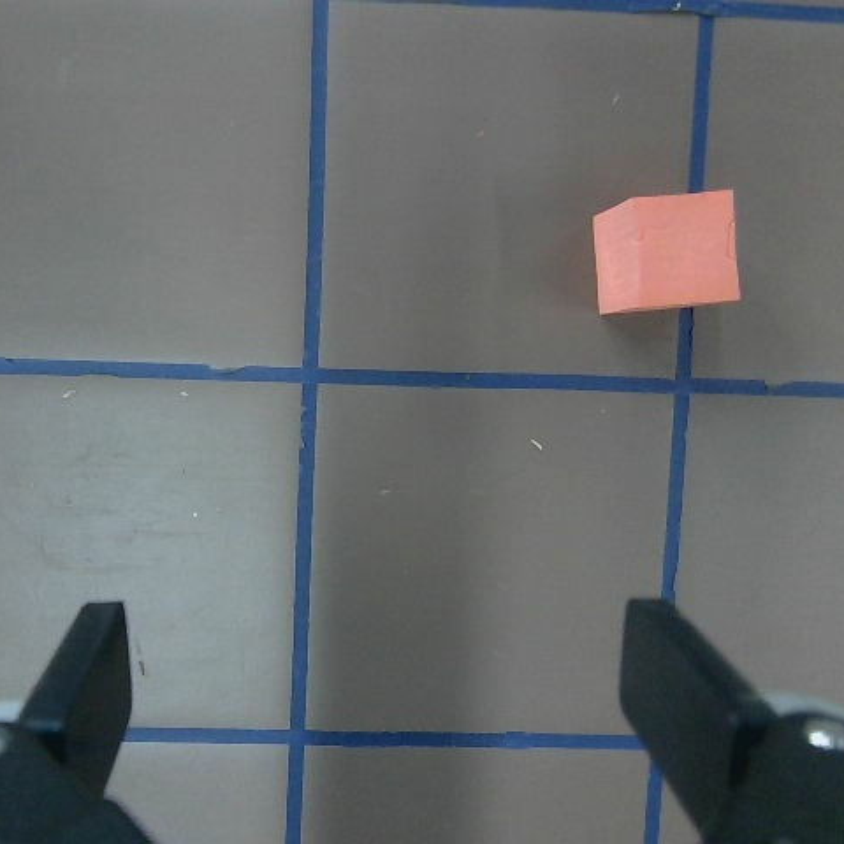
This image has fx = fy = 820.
**Question:** How far off is the orange block near 662,247 from whoever took this picture? Roughly is fine.
**Answer:** Maybe 46 centimeters.

**Question:** How far must the end effector travel sideways and vertically to aim directly at the orange block near 662,247? Roughly is fine.
**Answer:** Jog 18 centimeters right and 7 centimeters up.

